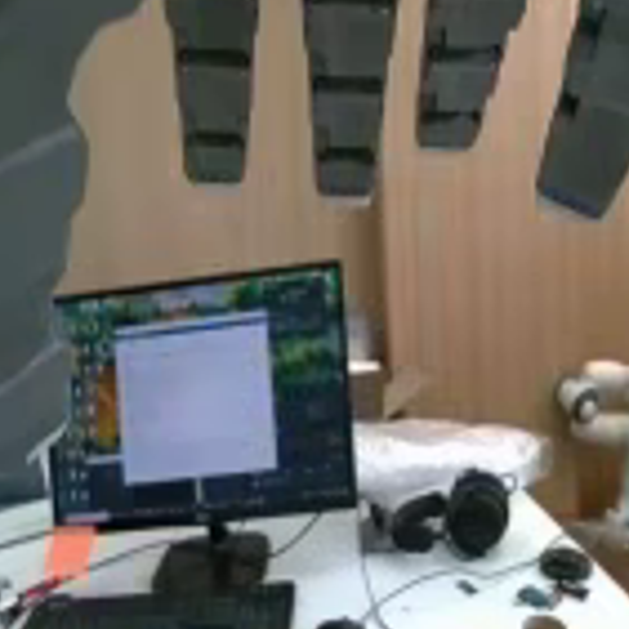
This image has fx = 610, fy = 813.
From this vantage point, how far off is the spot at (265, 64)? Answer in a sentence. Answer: That's 8.7 feet.
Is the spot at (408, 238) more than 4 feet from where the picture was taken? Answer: Yes.
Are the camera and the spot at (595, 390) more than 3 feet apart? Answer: Yes.
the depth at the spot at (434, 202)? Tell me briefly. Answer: Roughly 8.5 feet.
